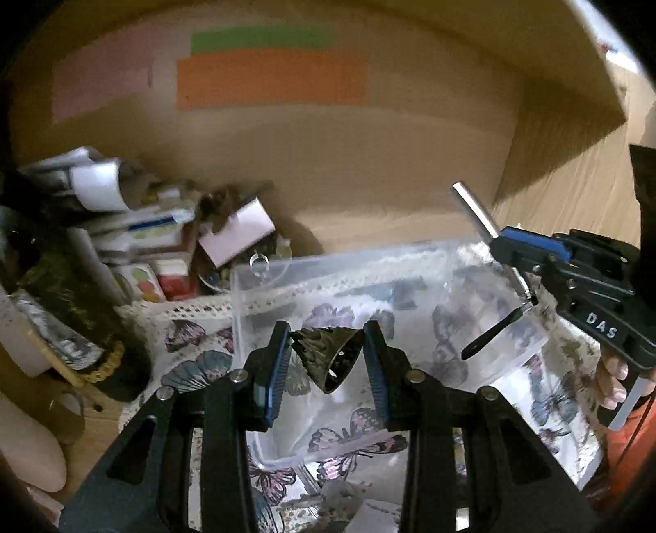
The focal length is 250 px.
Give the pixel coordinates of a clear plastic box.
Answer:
(410, 263)

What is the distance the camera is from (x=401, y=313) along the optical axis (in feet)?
0.91

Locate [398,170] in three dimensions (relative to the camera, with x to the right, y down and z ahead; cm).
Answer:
(9.8, -13.1, 32.5)

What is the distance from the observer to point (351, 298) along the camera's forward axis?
29.0cm

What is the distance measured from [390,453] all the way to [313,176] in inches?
11.94

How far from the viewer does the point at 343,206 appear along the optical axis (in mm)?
336

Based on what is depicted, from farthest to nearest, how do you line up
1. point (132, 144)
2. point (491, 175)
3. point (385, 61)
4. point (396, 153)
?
point (491, 175)
point (396, 153)
point (385, 61)
point (132, 144)

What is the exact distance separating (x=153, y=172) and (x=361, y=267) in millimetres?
276

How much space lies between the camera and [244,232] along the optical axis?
23.2cm

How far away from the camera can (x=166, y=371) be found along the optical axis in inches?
7.22

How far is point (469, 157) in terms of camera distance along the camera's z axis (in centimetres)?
34.0

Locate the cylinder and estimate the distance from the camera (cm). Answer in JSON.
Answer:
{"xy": [476, 209], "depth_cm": 15.4}

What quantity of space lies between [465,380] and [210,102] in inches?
15.24

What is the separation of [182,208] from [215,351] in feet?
0.44

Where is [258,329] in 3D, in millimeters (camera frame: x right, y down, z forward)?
(-71, 65, 245)

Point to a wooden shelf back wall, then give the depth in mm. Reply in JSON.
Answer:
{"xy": [369, 164], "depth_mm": 307}

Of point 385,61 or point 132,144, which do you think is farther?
point 385,61

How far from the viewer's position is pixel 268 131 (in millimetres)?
243

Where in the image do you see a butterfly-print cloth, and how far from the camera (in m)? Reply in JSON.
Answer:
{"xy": [193, 369], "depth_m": 0.191}

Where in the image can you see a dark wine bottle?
(62,324)

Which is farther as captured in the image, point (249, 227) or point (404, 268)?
point (404, 268)

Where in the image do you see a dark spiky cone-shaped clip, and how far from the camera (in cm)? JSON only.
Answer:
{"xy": [326, 357], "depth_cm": 10.3}

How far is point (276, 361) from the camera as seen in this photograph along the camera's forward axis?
0.286 feet
